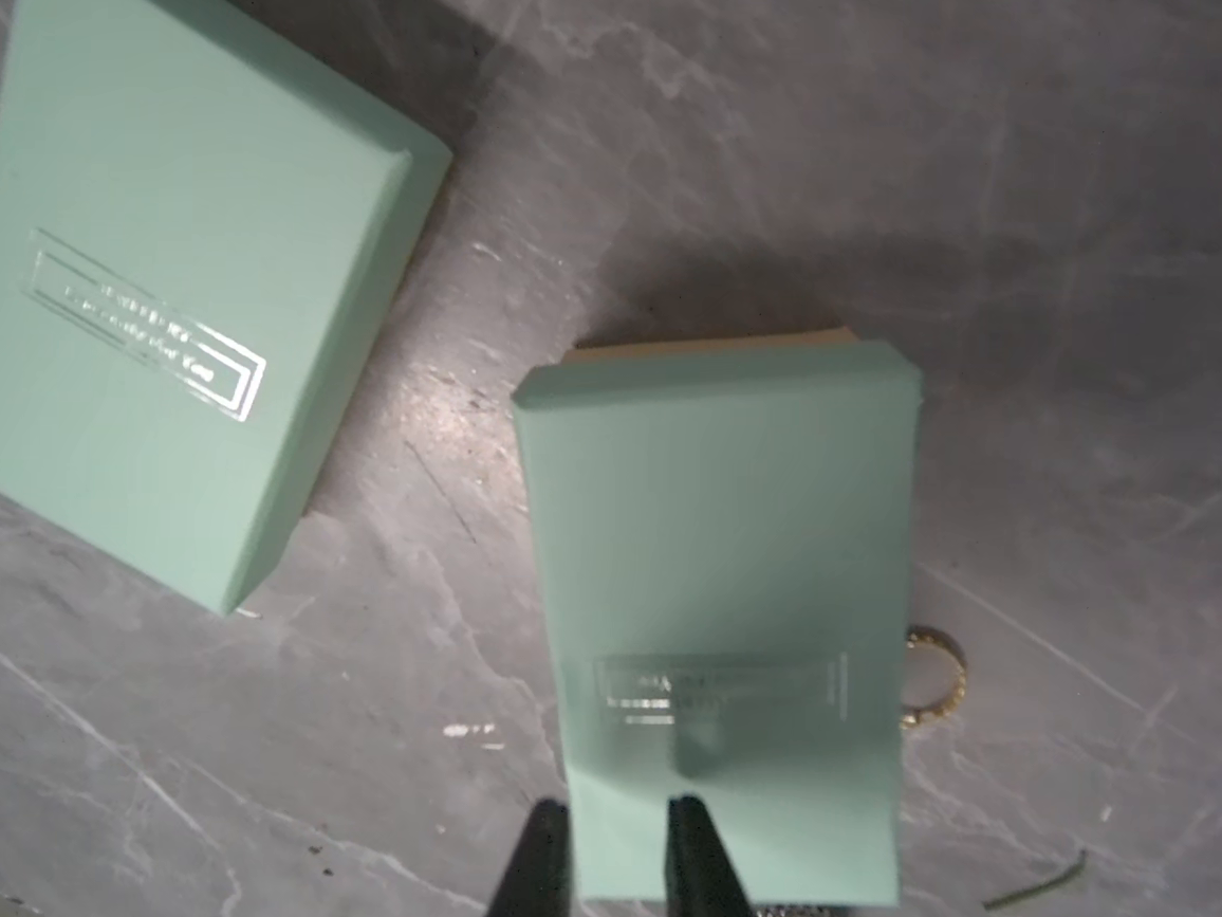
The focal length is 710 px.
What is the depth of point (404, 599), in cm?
14.9
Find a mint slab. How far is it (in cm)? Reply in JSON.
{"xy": [673, 712], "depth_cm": 9.9}
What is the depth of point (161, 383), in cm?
10.4
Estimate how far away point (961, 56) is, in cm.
10.4
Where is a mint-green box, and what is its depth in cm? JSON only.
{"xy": [208, 188], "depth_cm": 9.4}
